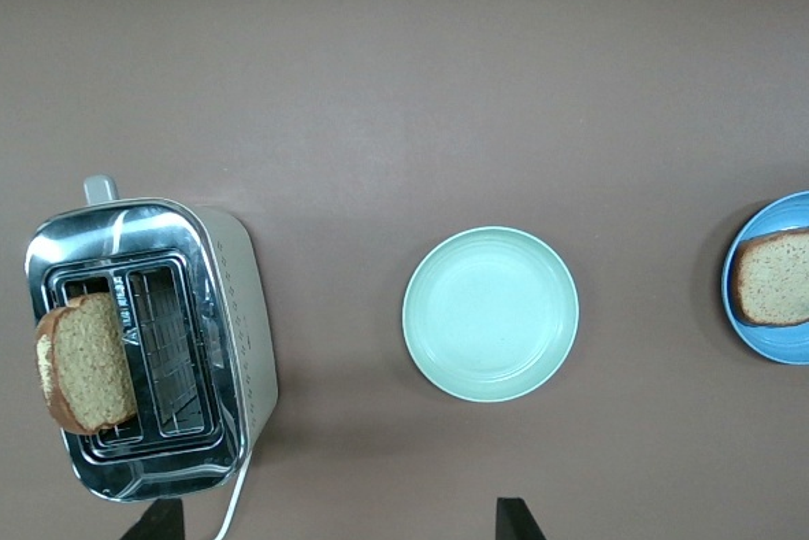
Q1. I'd like to know the vertical offset, gripper frame, from my fingers' line to the toaster at 177,269.
1) down: 7.1 cm
2) up: 7.1 cm
A1. 2

Q2. Euclidean distance, fingertips → the toast slice at 80,350?
1) 32.5 cm
2) 19.0 cm
A2. 1

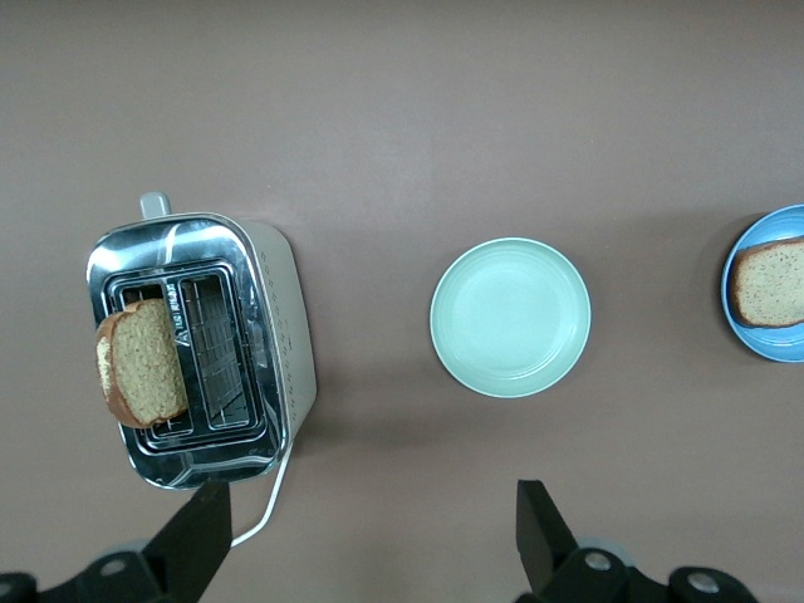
Q3. I'd like to know the vertical offset, gripper frame, from my fingers' line to the toaster at 224,277.
1) down: 6.5 cm
2) up: 6.5 cm
A3. 2

Q4. Euclidean distance, fingertips → the toast slice at 135,348?
1) 20.8 cm
2) 32.7 cm
3) 13.2 cm
A4. 2

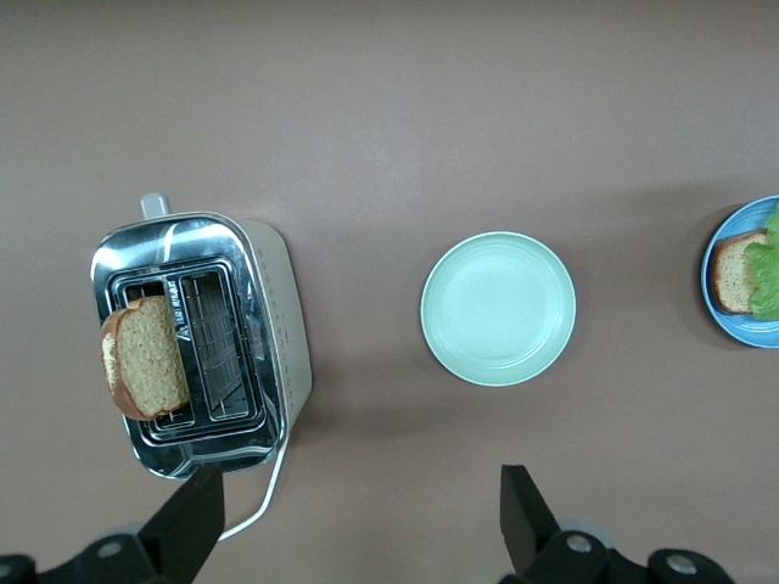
Q5. I'd like to know the vertical offset, gripper frame, from my fingers' line to the toaster at 220,268.
1) down: 6.5 cm
2) up: 6.5 cm
A5. 2

Q6. Euclidean distance, fingertips → the toast slice at 141,358?
1) 67.0 cm
2) 15.7 cm
3) 32.4 cm
4) 7.6 cm
A6. 3

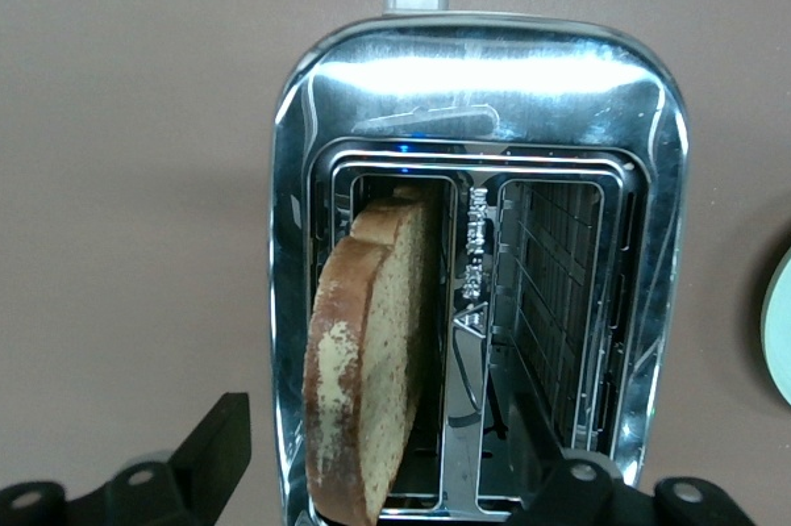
Q7. I'd like to know the vertical offset, gripper frame, from my fingers' line to the toaster at 544,124.
1) up: 9.2 cm
2) down: 9.2 cm
A7. 1

